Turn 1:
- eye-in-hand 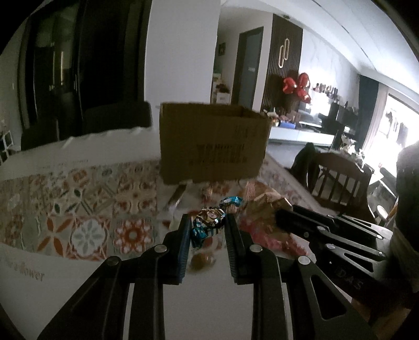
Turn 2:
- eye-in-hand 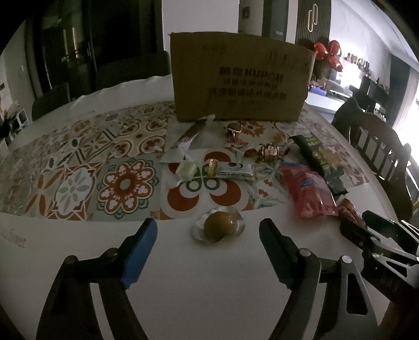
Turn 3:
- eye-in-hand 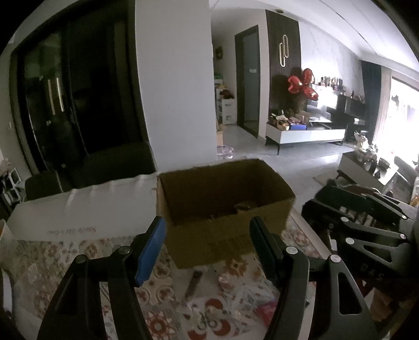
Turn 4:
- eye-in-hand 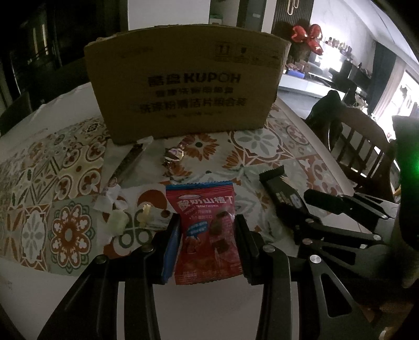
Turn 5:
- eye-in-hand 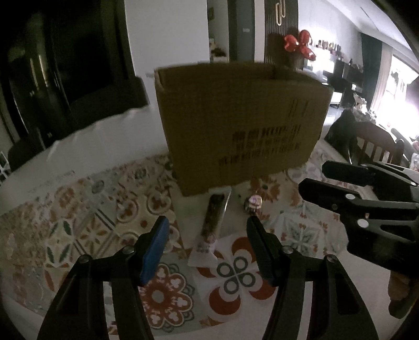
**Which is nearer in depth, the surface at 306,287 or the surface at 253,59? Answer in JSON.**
{"estimate": "surface at 306,287"}

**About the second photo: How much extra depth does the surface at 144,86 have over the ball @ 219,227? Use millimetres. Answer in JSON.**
{"estimate_mm": 305}

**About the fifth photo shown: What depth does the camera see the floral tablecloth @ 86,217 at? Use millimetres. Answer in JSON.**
{"estimate_mm": 207}

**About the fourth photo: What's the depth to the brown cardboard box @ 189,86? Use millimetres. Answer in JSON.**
{"estimate_mm": 158}

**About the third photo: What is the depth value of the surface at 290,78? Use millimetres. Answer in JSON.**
{"estimate_mm": 1867}

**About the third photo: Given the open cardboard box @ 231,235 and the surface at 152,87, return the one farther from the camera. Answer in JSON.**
{"estimate": "surface at 152,87"}

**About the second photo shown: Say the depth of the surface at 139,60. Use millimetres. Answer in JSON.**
{"estimate_mm": 500}

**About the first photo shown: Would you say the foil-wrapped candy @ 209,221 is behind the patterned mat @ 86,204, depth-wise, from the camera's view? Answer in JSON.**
{"estimate": false}

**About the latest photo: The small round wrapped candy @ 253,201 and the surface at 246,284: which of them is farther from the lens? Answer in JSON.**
{"estimate": "small round wrapped candy @ 253,201"}

